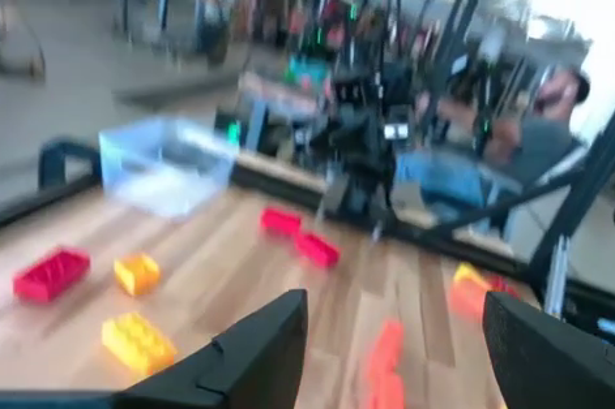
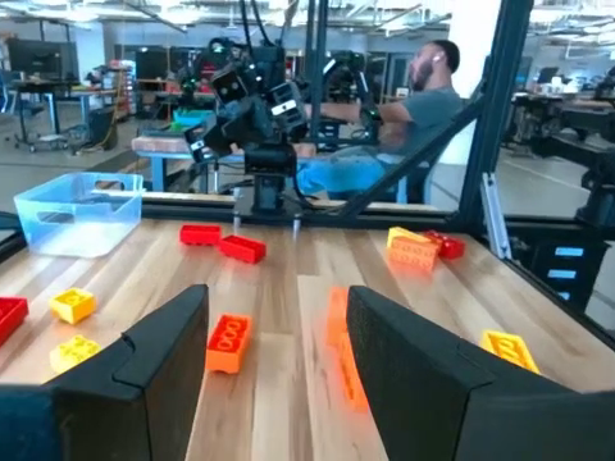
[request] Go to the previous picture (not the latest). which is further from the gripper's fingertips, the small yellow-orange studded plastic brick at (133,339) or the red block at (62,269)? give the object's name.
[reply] the red block
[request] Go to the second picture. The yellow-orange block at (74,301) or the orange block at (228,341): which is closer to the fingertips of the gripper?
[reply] the orange block
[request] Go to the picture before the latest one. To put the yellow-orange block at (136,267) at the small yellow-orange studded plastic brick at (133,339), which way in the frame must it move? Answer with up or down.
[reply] down
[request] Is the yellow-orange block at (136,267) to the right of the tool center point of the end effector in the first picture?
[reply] no
